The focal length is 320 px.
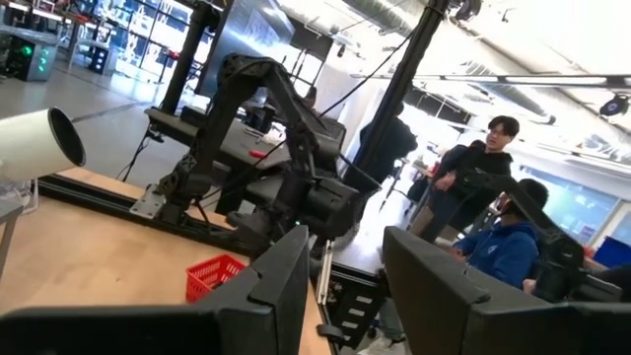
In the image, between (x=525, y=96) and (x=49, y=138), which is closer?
(x=49, y=138)

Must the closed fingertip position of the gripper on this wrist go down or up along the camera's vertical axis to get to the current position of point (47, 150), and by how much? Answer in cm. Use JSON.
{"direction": "up", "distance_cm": 6.9}

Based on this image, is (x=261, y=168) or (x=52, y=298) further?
(x=261, y=168)

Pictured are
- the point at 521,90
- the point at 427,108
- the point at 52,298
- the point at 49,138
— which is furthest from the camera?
the point at 427,108

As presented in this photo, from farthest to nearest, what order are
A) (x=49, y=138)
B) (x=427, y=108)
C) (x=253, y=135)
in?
(x=427, y=108), (x=253, y=135), (x=49, y=138)

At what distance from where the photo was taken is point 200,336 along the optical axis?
3.5cm

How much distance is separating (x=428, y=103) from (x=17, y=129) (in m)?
5.112

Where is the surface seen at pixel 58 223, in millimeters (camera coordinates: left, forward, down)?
(483, 588, 79)

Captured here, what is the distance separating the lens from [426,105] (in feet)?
16.355

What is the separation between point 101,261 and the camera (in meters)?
0.546

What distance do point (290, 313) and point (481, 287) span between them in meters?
0.041

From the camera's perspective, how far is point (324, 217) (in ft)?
1.532

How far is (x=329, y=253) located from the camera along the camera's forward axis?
2.586 ft

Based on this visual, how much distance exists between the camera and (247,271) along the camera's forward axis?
0.072 meters

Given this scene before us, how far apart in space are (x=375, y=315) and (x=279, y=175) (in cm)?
64.0

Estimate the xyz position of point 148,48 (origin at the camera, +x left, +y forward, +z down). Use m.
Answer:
(2.401, 4.473, -1.866)

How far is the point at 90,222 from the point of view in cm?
63.1

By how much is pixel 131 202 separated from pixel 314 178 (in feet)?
1.620

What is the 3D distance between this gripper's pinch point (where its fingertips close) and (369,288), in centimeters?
82.0

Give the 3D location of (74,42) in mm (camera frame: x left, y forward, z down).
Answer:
(3415, 4421, -1932)

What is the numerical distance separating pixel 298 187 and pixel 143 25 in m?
5.093

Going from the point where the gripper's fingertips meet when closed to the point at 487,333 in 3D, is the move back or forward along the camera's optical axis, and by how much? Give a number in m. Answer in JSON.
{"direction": "back", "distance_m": 0.057}

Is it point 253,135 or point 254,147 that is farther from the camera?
point 253,135

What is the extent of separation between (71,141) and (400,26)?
157.98 inches

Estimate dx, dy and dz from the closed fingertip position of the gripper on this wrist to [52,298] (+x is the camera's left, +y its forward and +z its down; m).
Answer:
(0.382, 0.333, 0.146)

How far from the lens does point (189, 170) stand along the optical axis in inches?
26.80

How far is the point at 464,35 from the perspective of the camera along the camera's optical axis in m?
3.964
